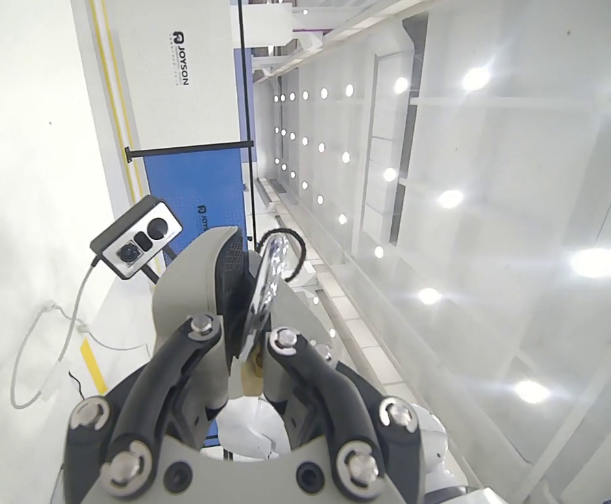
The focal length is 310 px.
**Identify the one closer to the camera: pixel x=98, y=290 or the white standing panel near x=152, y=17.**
Pixel x=98, y=290.

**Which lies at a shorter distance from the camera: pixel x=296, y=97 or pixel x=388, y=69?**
Pixel x=388, y=69.

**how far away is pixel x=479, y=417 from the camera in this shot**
4.75 m.

